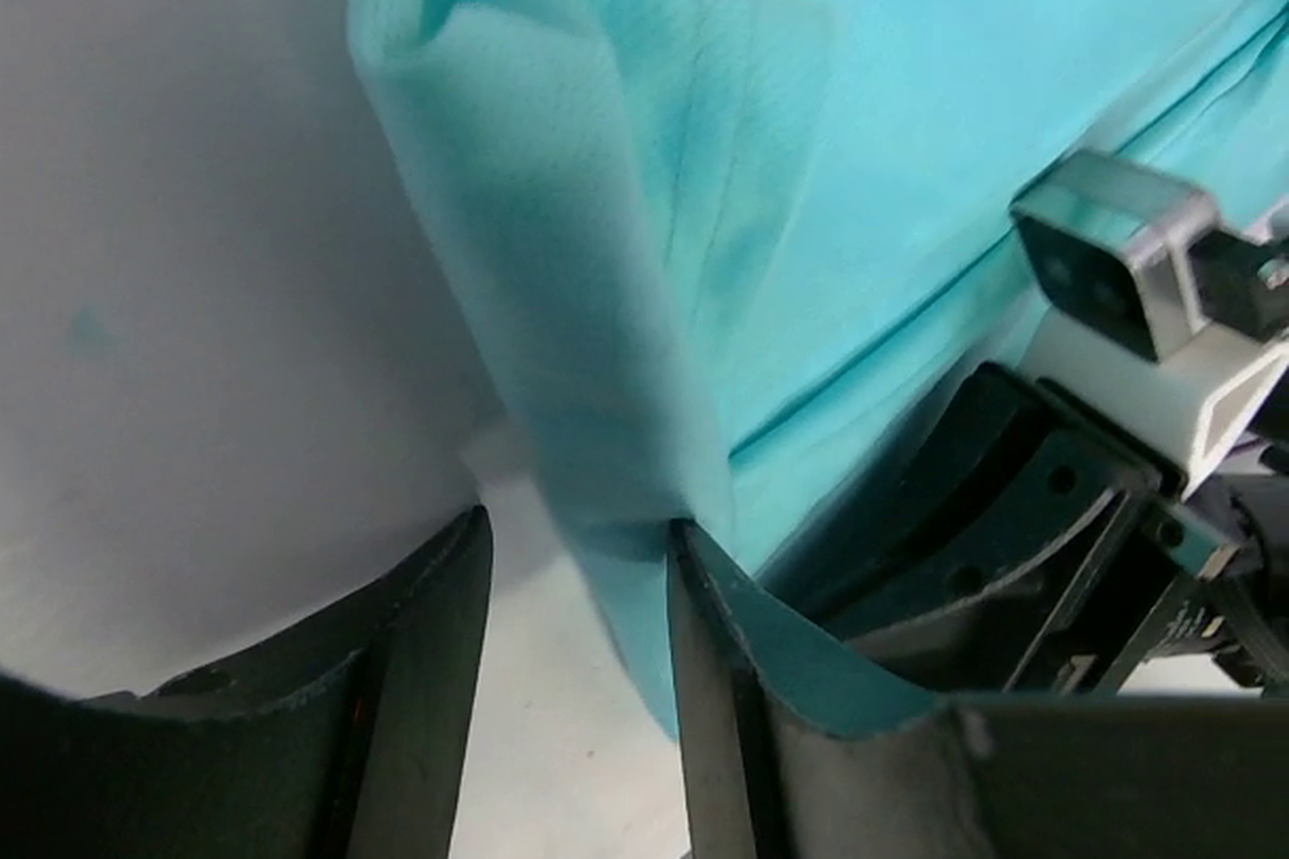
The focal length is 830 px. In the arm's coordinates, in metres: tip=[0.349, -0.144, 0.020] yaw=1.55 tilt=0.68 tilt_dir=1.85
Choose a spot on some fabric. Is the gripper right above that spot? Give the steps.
Fabric: at (712, 159)
Spot straight below the gripper: (552, 509)
Offset right in the picture ≈ 0.029 m
Offset up in the picture ≈ 0.061 m
Picture right, in the arm's axes = (cos(yaw), sin(yaw)) = (cos(1.55), sin(1.55)) = (0.021, 1.000)
Picture up, in the arm's axes = (-sin(yaw), cos(yaw)) = (-1.000, 0.021)
Move = offset right × picture right + offset up × picture up = 0.029 × (0.021, 1.000) + 0.061 × (-1.000, 0.021) = (-0.060, 0.030) m
Target = tip + move = (0.349, -0.144) + (-0.060, 0.030) = (0.289, -0.114) m
Length of the move = √((-0.060)² + 0.030²) = 0.067 m
Lined up (within 0.02 m)? 0.067 ≥ 0.02, so no
